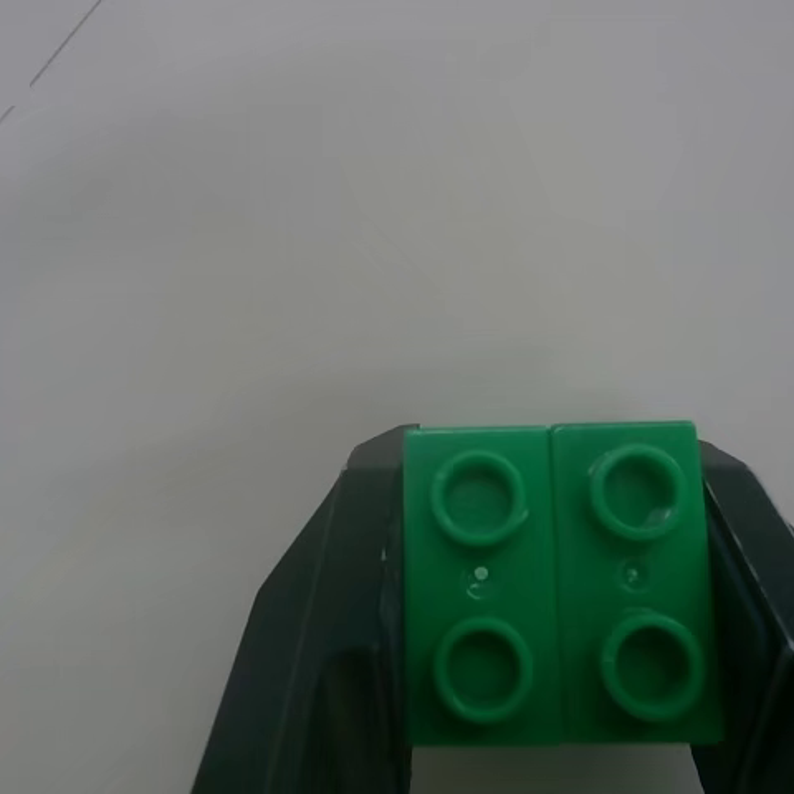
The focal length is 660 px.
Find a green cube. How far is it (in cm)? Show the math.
Position in the image: (480, 571)
Opposite edges: (474, 428), (485, 742)
Size in the image = √((485 - 474)² + (742 - 428)²) = 314 px
Physical size ≈ 3.3 cm
Distance from the camera = focal length · physical size / size in the image = 660 · 3.3 / 314 = 6.9 cm
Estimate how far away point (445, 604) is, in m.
0.069
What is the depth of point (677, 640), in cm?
6.5
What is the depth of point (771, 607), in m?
0.059
